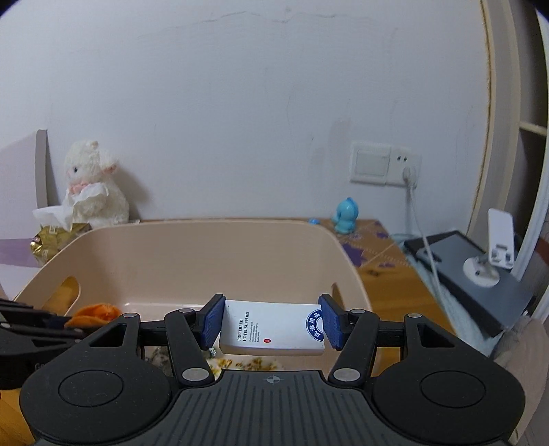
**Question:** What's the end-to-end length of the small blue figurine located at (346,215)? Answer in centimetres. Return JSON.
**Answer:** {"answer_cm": 7.4}

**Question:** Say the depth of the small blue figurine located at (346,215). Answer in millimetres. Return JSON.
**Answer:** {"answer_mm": 484}

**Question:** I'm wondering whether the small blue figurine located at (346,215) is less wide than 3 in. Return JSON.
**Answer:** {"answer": true}

